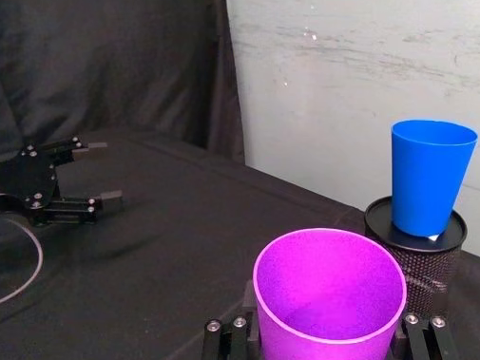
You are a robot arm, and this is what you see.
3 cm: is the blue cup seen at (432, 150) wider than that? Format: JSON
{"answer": true}

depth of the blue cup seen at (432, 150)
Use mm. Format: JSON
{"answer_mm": 262}

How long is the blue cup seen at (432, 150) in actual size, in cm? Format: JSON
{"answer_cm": 10}

